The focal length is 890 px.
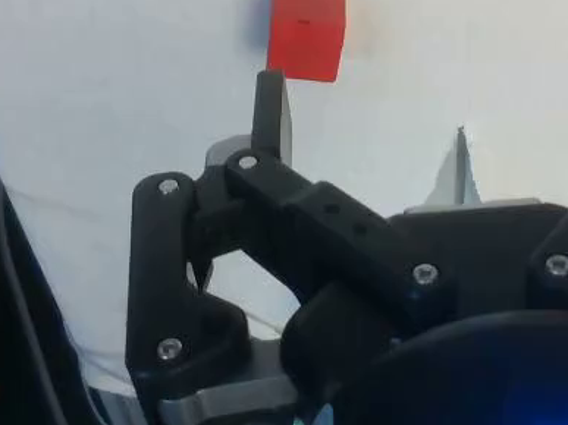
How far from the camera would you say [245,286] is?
2.787ft

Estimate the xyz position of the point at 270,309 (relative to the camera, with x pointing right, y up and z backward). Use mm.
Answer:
(-13, -95, -871)

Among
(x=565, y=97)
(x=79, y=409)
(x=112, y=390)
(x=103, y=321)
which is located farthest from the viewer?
(x=79, y=409)

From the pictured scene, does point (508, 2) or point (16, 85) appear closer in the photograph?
point (508, 2)

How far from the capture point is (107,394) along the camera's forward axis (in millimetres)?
996

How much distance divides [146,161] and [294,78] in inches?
7.33

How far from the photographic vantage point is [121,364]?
94.7cm

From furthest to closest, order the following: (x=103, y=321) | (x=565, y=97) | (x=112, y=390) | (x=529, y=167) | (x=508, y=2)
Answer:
1. (x=112, y=390)
2. (x=103, y=321)
3. (x=529, y=167)
4. (x=565, y=97)
5. (x=508, y=2)

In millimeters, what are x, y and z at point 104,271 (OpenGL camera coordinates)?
(-166, -55, -843)

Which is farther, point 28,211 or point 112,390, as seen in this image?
point 112,390

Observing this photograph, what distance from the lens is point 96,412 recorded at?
105.3 centimetres

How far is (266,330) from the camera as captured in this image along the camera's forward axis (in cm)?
88.9

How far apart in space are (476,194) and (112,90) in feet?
0.993

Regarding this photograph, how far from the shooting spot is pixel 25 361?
4.055 ft

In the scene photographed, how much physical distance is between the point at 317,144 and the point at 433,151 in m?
0.094

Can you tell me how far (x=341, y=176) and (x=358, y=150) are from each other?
1.29 inches

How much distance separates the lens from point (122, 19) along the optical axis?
0.636 m

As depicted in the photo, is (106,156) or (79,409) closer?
(106,156)

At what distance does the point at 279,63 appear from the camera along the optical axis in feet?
1.949

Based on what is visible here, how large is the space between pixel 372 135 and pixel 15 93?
274 mm

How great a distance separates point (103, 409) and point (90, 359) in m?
0.117

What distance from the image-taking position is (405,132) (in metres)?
0.700

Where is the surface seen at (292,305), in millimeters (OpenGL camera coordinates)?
(9, -90, -862)
